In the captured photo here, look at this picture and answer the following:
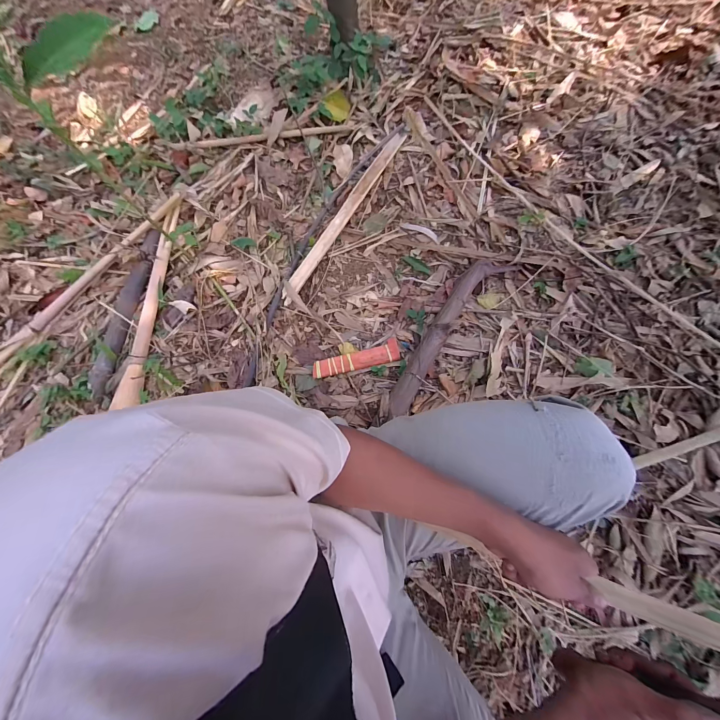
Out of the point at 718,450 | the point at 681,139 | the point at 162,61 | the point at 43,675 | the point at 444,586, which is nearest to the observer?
the point at 43,675

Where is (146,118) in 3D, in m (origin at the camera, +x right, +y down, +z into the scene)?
(-0.765, -0.865, 1.097)

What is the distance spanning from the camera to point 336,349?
830 millimetres

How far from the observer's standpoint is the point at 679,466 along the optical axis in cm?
74.0

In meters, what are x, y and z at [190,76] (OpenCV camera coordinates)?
(-0.638, -1.065, 1.149)

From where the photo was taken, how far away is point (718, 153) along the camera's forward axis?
1023mm

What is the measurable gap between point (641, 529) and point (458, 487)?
2.328ft

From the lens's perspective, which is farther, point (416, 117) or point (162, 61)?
point (162, 61)

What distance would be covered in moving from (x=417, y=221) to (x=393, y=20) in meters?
1.045

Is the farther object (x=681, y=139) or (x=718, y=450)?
(x=681, y=139)

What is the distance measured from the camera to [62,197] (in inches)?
39.56

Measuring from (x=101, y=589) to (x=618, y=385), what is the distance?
37.88 inches

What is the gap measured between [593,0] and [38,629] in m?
2.273

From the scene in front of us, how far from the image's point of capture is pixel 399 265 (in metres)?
0.915

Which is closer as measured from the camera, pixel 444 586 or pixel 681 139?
pixel 444 586

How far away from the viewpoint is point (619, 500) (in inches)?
12.79

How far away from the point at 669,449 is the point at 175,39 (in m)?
2.197

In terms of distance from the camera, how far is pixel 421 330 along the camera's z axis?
83.8 centimetres

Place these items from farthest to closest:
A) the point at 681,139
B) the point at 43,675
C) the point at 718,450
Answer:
the point at 681,139 → the point at 718,450 → the point at 43,675

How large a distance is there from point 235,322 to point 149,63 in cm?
122.3

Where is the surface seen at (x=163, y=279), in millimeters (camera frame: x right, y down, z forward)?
(-559, -228, 869)

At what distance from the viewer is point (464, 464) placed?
0.377 m

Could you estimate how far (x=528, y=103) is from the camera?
1106mm
